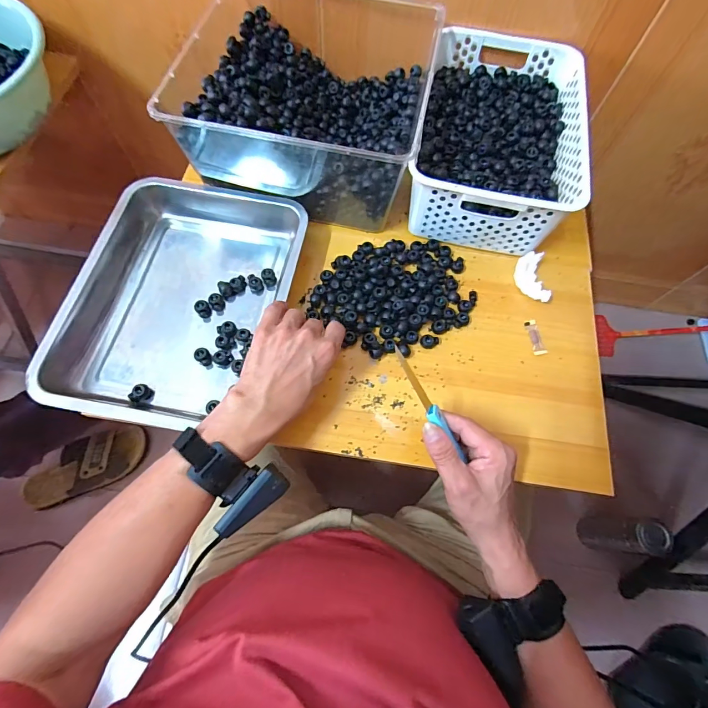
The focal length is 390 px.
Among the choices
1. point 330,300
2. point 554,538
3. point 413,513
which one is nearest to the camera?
point 330,300

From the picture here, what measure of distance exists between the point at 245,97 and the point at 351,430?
45.4cm

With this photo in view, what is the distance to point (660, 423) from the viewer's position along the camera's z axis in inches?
36.86

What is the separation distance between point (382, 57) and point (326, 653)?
0.744 metres

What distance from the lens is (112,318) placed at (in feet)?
1.566

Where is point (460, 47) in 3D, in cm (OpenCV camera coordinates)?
(15.4, -44.6, 56.3)

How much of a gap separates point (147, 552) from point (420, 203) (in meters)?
0.452

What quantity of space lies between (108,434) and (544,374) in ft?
2.903

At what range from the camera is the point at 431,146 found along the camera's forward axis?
51.0 cm

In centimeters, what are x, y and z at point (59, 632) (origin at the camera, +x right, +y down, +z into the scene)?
(-19.8, 18.7, 26.0)

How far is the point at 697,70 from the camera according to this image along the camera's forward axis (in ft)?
1.858

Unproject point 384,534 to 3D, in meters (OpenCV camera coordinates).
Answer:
(0.037, 0.223, 0.479)

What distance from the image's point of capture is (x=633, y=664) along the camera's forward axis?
2.486 feet

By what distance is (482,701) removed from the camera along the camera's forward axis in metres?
0.287

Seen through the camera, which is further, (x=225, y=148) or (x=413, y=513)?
(x=413, y=513)

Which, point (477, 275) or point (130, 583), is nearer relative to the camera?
point (130, 583)

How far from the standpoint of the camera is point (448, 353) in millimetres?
481

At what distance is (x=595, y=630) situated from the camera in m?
0.843

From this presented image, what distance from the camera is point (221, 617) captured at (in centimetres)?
30.9

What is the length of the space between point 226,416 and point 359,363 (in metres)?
0.178

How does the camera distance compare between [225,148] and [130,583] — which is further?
[225,148]

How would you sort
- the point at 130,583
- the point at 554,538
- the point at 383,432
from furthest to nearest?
1. the point at 554,538
2. the point at 383,432
3. the point at 130,583

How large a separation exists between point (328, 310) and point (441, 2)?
447 millimetres
